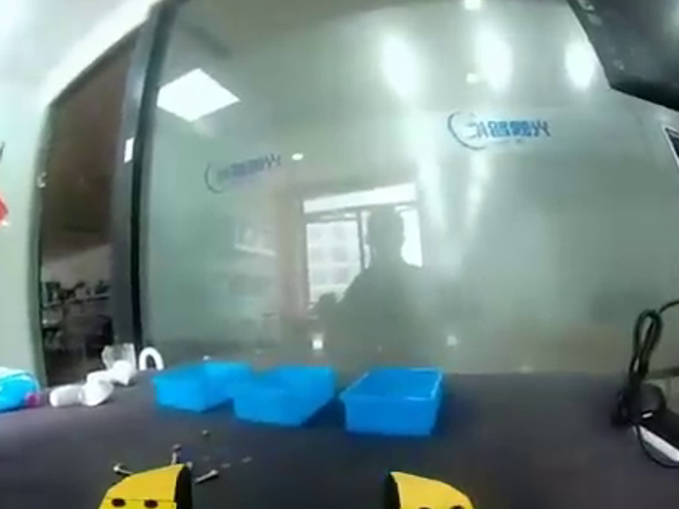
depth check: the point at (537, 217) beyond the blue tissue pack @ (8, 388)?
yes

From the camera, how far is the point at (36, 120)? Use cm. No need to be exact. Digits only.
127

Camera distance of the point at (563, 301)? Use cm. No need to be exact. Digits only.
60

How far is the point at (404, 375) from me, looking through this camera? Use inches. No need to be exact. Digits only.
20

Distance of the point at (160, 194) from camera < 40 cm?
no

